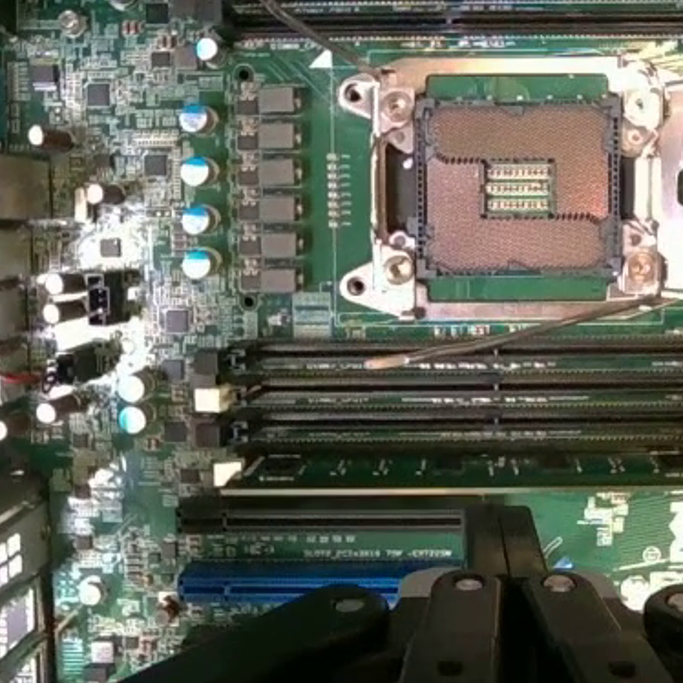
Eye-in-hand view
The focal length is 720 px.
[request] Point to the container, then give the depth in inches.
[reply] Not in frame.
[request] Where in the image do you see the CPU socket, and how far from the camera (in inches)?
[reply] x=517, y=190, 8.3 in
